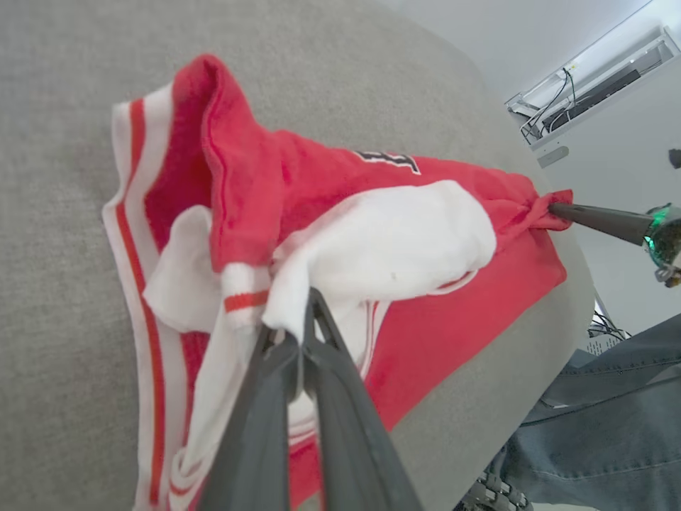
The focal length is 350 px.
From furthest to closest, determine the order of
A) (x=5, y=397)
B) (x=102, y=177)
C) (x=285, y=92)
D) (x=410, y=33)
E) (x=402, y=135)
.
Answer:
(x=410, y=33) → (x=402, y=135) → (x=285, y=92) → (x=102, y=177) → (x=5, y=397)

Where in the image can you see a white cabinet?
(652, 128)

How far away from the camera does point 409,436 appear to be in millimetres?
201

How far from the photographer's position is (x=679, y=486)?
48.7cm

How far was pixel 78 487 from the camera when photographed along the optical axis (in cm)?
10.2

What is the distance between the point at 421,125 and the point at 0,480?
1.140 ft

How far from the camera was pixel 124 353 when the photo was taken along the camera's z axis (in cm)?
12.0

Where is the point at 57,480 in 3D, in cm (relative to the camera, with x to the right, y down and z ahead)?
(-8.8, 7.0, 9.9)

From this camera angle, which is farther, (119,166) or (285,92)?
(285,92)

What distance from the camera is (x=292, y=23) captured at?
0.880 ft

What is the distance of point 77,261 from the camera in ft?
0.396

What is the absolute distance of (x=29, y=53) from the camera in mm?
137

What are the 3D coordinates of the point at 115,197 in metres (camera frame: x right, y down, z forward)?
(-0.094, -0.024, 0.136)

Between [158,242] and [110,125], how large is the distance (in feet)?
0.200

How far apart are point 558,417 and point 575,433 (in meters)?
0.032

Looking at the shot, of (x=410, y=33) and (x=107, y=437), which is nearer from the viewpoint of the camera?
(x=107, y=437)

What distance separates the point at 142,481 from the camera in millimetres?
113

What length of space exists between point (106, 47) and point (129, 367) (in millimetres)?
158
